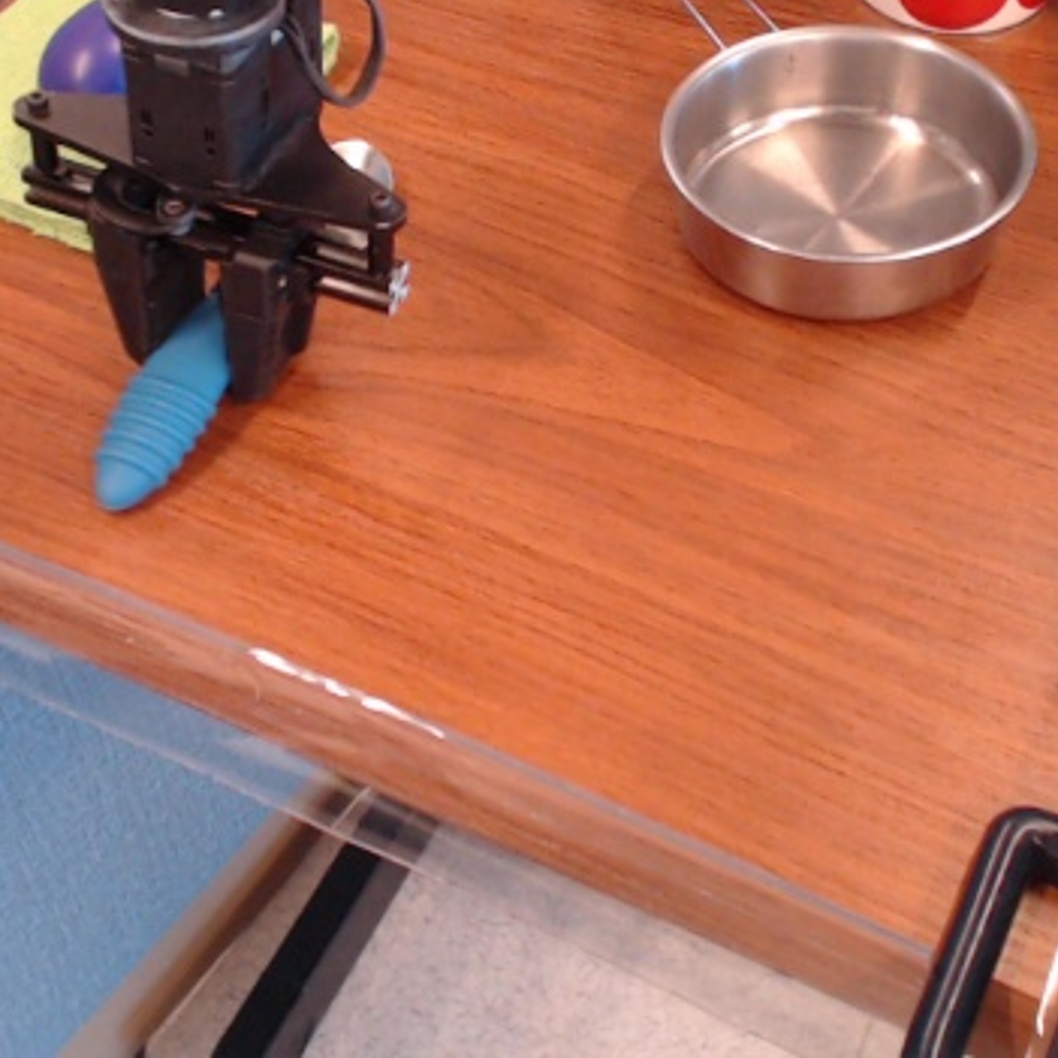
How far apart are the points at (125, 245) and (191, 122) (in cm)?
4.5
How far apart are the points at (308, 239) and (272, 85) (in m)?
0.04
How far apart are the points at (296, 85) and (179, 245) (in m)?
0.05
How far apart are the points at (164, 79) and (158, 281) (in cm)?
6.8
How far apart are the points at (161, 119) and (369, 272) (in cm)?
6.0
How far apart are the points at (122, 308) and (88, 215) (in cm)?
2.8
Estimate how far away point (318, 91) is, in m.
0.45
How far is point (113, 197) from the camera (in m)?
0.44
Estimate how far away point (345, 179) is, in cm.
43.2
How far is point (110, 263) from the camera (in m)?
0.45
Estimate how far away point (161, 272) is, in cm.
46.2
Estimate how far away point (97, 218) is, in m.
0.44
